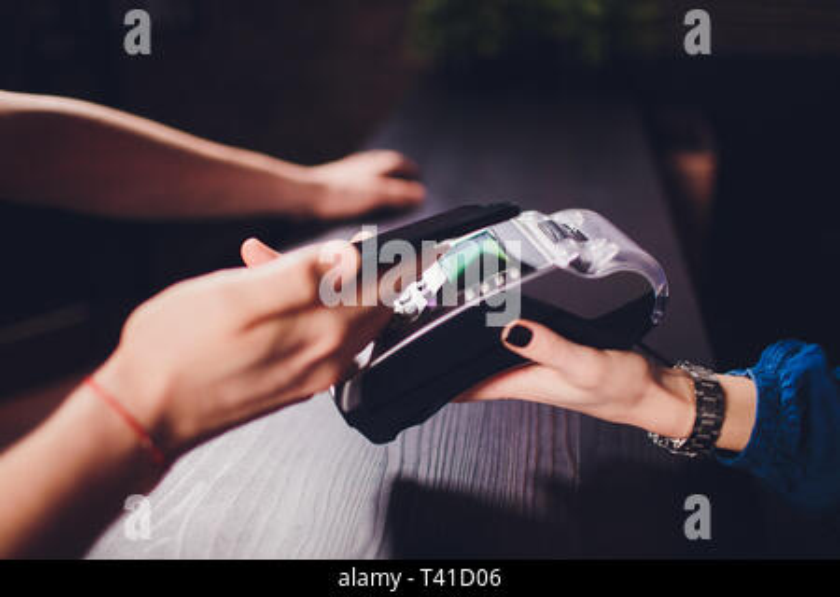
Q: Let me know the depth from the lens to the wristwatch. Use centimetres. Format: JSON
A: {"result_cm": 54.3}
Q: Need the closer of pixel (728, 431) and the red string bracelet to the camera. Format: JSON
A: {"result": "red string bracelet"}
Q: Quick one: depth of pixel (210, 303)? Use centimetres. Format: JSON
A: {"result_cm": 43.9}
